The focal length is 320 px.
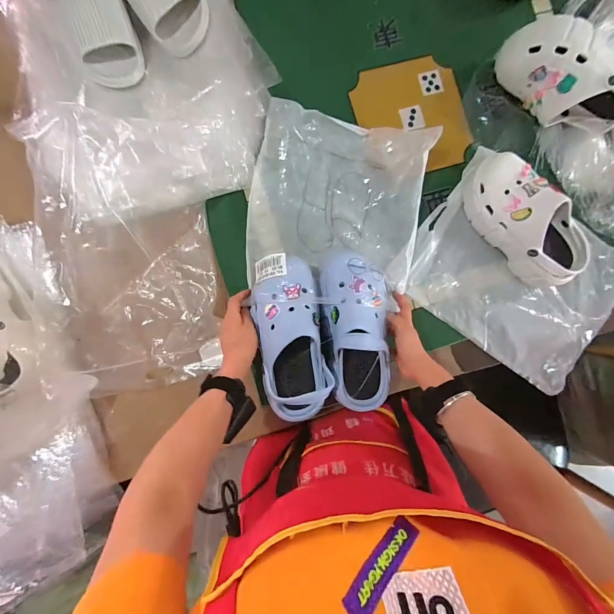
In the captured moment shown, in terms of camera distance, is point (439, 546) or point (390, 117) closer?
point (439, 546)

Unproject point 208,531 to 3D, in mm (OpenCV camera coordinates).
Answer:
(-127, 291, 408)

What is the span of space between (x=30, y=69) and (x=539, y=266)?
36.09 inches

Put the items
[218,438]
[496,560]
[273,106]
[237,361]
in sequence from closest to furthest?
[496,560] → [218,438] → [237,361] → [273,106]

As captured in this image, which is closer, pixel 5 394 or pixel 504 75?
pixel 5 394

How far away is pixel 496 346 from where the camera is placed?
0.615m

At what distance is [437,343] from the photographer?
60.9 centimetres

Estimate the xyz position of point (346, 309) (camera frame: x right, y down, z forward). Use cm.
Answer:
(6.0, 0.4, 47.6)

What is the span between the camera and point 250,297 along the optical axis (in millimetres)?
519

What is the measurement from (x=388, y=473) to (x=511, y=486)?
0.437 ft

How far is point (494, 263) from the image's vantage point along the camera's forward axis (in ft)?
2.012

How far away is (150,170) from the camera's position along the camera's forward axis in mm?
498

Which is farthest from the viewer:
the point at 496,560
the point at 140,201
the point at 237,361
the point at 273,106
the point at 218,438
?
the point at 273,106

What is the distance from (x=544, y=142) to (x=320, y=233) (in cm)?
51.0

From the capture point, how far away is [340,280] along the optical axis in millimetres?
498

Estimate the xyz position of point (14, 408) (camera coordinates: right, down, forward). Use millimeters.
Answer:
(-453, 157, 489)

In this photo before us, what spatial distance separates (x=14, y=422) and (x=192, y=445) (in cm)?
37.4

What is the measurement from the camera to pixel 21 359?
0.470m

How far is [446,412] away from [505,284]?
350 mm

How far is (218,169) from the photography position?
1.746 ft

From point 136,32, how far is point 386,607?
762 millimetres

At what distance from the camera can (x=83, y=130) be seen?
0.461 meters

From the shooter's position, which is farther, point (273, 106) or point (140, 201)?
point (273, 106)
